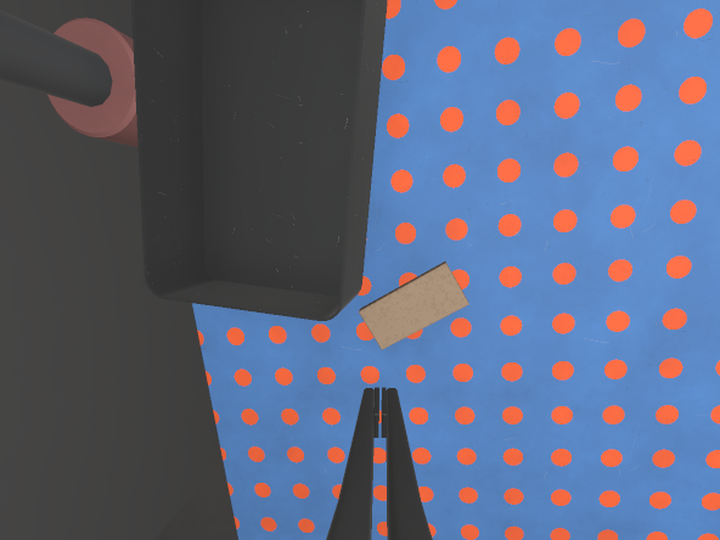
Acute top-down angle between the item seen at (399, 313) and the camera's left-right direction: 32 deg
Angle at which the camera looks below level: 75 deg
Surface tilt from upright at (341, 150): 90 deg
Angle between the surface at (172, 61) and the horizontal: 90 deg
